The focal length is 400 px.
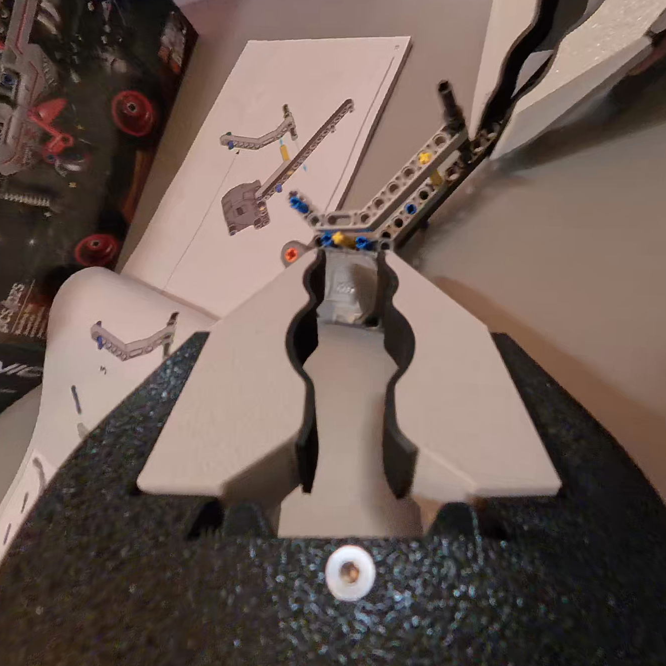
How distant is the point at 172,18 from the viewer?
281mm

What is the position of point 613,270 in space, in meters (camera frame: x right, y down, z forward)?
(0.114, -0.026, 0.156)

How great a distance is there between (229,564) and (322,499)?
13.4cm

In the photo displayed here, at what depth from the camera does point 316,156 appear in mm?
228

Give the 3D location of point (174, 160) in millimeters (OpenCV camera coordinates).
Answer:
(-110, -122, 276)

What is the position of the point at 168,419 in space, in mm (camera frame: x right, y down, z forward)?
(-30, 15, 78)

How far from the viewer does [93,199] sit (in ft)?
0.820

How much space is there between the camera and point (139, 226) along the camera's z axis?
0.273m

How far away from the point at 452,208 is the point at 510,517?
0.158 metres

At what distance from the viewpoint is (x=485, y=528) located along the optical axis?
0.065 meters

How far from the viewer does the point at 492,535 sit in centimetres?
6.5

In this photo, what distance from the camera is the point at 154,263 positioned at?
25.3cm

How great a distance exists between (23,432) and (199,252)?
0.154 meters

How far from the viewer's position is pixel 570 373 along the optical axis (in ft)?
0.506

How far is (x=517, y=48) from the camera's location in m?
0.145
